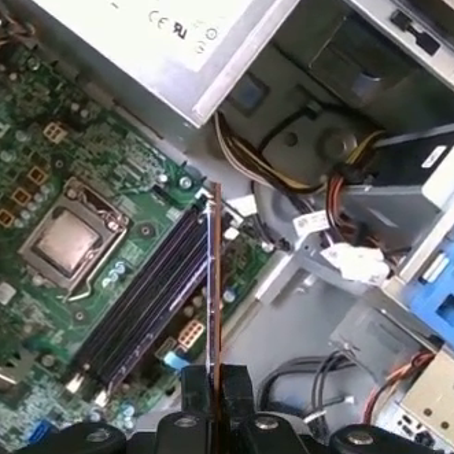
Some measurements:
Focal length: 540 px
### Does the processor socket span less than 60 mm in width? Yes or no?
Yes.

### To move the green motherboard @ (28, 220) onto the spot where the processor socket @ (82, 227) is, which way and how far in camera left/right, up/down and forward/back? Report lengths in millimeters.
Right: 38 mm, down: 5 mm and back: 3 mm.

